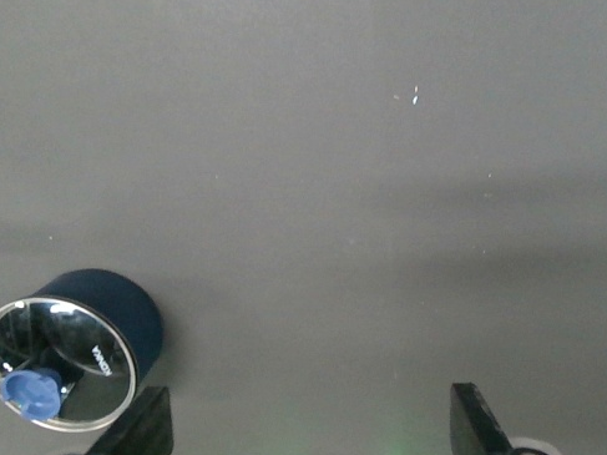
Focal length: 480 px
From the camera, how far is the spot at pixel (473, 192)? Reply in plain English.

Roughly 499 mm.

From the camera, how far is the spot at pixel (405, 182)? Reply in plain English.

Roughly 506 mm.

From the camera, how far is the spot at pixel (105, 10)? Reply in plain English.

Roughly 492 mm.

